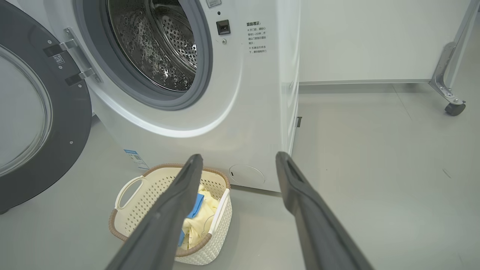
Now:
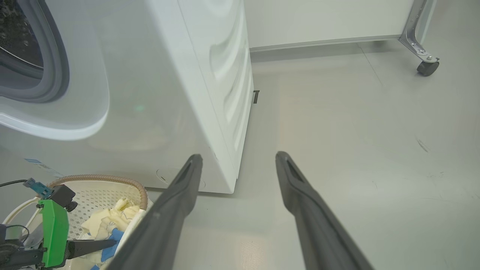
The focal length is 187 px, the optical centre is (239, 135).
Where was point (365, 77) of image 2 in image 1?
[397, 113]
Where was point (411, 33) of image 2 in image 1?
[440, 79]
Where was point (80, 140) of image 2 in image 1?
[187, 137]
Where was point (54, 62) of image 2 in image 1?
[201, 86]
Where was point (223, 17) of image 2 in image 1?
[294, 65]
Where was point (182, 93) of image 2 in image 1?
[279, 111]
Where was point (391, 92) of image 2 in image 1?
[420, 127]
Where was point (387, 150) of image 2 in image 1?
[415, 173]
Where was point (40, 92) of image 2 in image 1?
[176, 103]
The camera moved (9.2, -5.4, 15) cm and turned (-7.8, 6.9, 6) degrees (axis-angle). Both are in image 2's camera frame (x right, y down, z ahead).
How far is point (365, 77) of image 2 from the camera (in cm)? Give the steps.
Match in image 1: (397, 113)
Lens distortion: small
With the camera's turn undone = (397, 113) rotated by (7.8, -6.9, -6) degrees = (362, 75)
Parallax in x = 362 − 365 = -3 px, too small to triangulate
Estimated depth ≈ 67.9 cm
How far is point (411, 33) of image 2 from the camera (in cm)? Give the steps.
Match in image 1: (440, 79)
Lens distortion: too large to triangulate
Estimated depth ≈ 67.8 cm
